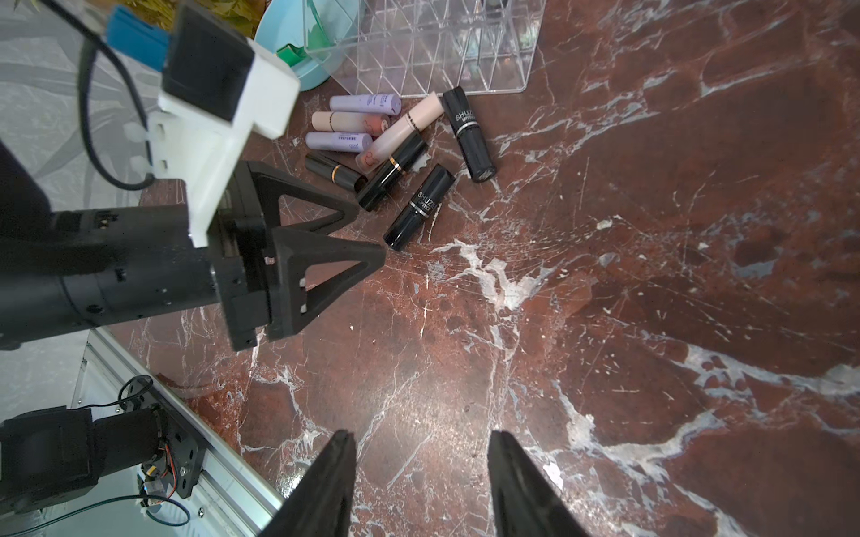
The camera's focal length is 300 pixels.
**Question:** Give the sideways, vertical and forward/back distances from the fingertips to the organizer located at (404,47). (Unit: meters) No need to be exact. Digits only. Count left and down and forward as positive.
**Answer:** (+0.02, -0.14, +0.29)

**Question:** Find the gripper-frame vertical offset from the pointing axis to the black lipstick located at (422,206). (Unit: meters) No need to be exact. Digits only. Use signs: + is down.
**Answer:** -0.02

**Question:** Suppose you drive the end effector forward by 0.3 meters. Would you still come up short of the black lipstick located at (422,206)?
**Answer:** no

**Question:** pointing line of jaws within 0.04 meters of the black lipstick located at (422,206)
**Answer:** yes

